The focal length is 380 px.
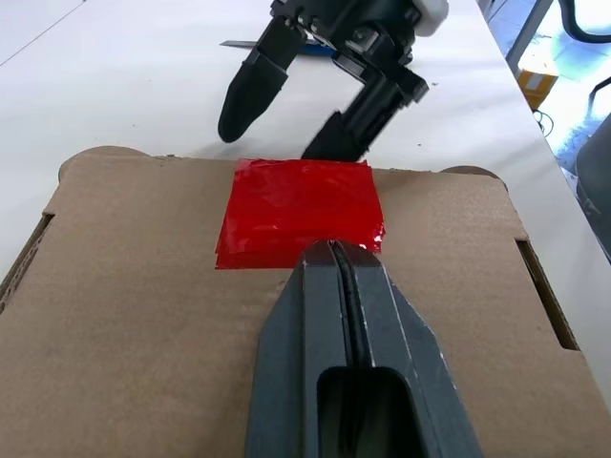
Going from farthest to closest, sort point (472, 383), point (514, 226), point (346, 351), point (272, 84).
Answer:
point (272, 84)
point (514, 226)
point (472, 383)
point (346, 351)

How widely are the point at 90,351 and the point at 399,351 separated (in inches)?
2.84

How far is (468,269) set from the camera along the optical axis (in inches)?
4.33

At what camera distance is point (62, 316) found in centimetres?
9.4

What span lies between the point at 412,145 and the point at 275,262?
17.1 centimetres

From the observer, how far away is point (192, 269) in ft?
0.35

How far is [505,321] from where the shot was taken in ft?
0.33

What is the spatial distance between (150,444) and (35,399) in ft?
0.09

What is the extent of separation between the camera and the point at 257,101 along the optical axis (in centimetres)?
20.2

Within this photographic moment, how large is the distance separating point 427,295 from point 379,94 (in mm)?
88

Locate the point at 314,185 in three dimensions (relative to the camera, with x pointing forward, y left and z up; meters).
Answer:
(0.126, -0.003, 0.015)

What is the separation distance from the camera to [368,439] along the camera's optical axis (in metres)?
0.06

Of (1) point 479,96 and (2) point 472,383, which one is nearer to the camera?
(2) point 472,383

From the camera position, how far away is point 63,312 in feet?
0.31

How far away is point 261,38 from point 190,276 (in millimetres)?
143

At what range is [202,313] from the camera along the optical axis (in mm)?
96

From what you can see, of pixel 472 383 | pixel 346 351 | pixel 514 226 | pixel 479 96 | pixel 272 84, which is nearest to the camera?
pixel 346 351

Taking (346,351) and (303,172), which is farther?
(303,172)

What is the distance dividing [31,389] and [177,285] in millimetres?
38

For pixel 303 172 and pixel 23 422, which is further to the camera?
pixel 303 172

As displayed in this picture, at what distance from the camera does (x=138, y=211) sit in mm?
119

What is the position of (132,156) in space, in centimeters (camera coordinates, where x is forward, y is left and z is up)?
(13.6, 6.3, 2.7)

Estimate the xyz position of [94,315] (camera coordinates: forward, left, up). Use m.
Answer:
(0.095, 0.053, -0.022)
